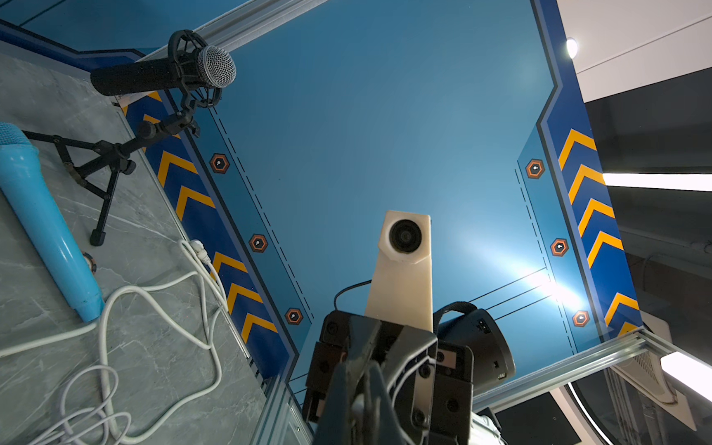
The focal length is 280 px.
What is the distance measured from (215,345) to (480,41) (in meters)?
0.811

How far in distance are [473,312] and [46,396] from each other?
44.9cm

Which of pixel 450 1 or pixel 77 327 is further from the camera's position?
pixel 450 1

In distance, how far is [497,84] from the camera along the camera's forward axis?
609mm

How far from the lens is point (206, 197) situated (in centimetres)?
66.4

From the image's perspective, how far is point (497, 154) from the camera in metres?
0.635

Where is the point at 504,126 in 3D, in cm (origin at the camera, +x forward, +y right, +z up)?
(62.4, 33.7, 20.4)

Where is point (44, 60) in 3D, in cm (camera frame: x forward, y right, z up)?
(45.2, -50.5, 24.7)

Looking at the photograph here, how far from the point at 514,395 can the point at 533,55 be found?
2.516 feet

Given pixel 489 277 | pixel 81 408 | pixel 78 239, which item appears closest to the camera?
pixel 81 408

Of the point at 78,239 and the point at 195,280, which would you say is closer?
the point at 78,239

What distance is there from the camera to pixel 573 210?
653 millimetres

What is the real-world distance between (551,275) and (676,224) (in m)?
2.307

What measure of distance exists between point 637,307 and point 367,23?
920mm

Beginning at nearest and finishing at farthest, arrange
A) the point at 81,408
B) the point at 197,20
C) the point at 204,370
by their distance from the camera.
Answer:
the point at 81,408, the point at 204,370, the point at 197,20

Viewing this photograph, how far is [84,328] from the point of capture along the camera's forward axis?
335 millimetres

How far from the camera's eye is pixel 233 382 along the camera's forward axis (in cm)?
56.8

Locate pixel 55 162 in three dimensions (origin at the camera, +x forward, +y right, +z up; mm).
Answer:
(398, -427, 80)

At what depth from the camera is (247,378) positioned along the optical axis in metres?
0.612

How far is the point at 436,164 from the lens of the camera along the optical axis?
2.107ft

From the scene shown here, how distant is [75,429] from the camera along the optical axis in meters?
0.309

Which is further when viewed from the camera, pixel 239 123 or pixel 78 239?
pixel 239 123

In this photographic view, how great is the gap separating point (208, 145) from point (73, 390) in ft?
1.554
